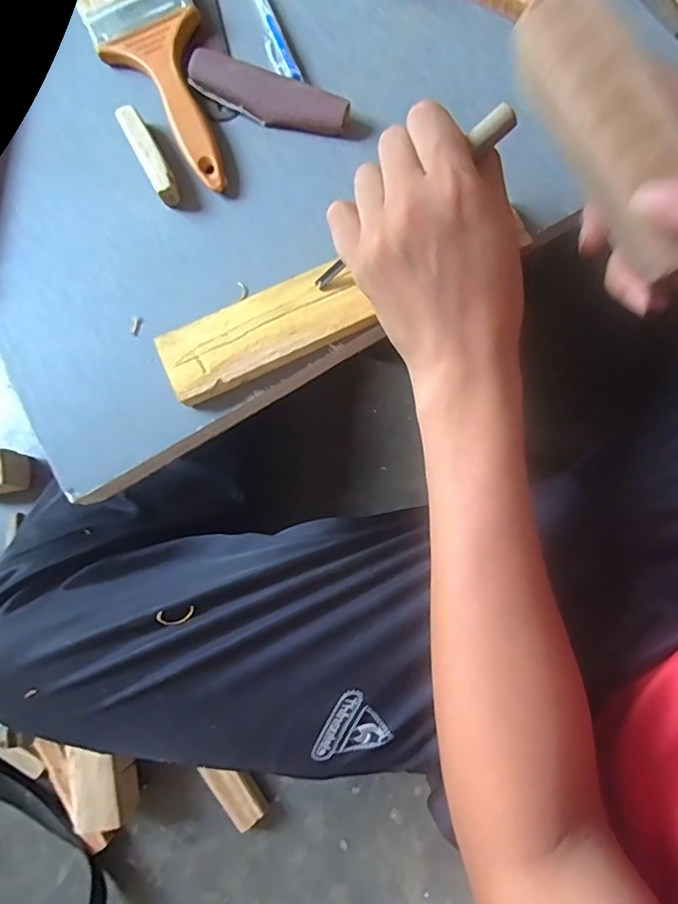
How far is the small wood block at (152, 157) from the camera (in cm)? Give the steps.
Opposite edges: (122, 106), (177, 207)
Actual span ≈ 7.1 cm
Apparent span = √((177 - 122)² + (207 - 106)²) = 115 px
Focal length ≈ 500 px
Depth = focal length · actual span / apparent span = 500 · 7.1 / 115 = 30.9 cm
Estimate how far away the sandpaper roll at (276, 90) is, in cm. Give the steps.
Opposite edges: (187, 69), (345, 126)
Actual span ≈ 10.6 cm
Apparent span = √((345 - 187)² + (126 - 69)²) = 168 px
Depth = focal length · actual span / apparent span = 500 · 10.6 / 168 = 31.5 cm
